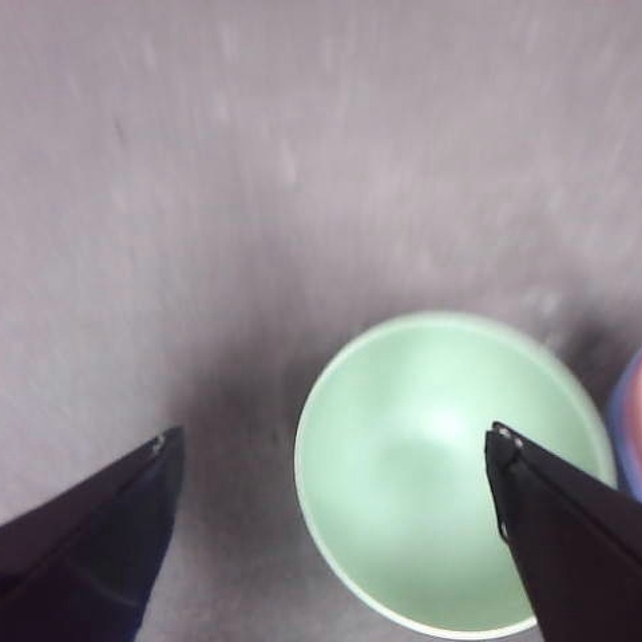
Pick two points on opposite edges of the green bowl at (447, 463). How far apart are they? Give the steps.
Physical size ≈ 15.5 cm
Opposite edges: (366, 603), (524, 336)
Size in pixels = √((524 − 366)² + (603 − 336)²) = 310 px
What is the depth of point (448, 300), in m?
0.420
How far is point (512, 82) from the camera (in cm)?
53.2
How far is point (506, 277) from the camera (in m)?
0.432
